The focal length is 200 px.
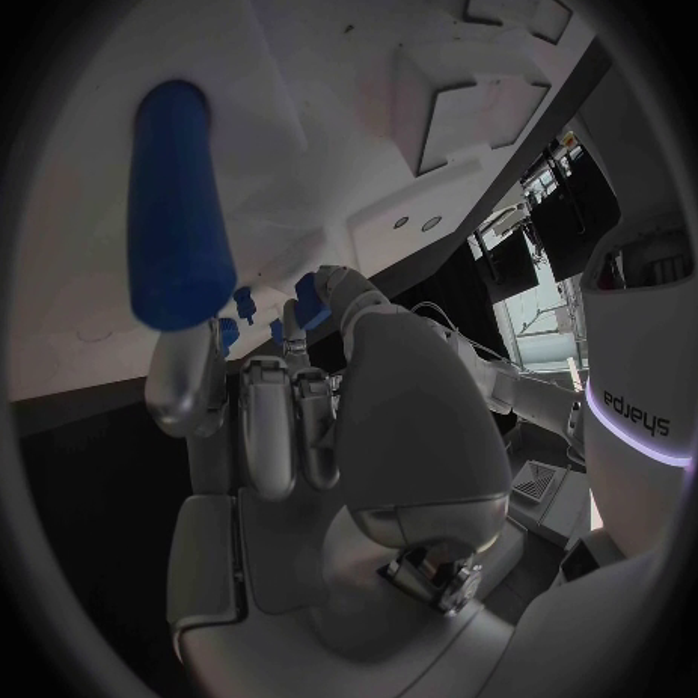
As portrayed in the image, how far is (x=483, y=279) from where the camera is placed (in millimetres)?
1396

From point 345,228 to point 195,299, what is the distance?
13.0 centimetres

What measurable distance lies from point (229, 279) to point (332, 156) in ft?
0.249

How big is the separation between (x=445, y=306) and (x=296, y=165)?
1.497m

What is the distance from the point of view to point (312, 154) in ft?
0.217

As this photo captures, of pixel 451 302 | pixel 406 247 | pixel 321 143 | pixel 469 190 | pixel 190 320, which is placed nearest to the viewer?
pixel 190 320

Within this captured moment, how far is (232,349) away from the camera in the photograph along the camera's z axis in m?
0.246

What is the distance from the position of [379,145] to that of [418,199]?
0.196ft

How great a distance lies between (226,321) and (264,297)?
38 millimetres

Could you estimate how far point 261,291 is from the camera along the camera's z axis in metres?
0.155

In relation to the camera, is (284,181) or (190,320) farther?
(284,181)

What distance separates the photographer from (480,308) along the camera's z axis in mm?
1277

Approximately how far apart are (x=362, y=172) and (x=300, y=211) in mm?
37

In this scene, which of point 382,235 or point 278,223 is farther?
point 382,235

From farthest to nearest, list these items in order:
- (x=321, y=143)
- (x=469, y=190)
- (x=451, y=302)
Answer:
(x=451, y=302) → (x=469, y=190) → (x=321, y=143)

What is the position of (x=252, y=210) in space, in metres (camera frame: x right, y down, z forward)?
(-0.043, -0.050, 0.075)

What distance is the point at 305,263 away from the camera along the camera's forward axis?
0.445 feet

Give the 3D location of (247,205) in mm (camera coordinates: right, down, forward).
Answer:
(-42, -49, 70)

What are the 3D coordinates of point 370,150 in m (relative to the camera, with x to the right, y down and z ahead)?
(0.011, -0.075, 0.077)

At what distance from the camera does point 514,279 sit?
1.123m

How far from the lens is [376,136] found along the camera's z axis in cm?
7.0

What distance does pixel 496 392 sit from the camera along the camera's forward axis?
1.432 ft
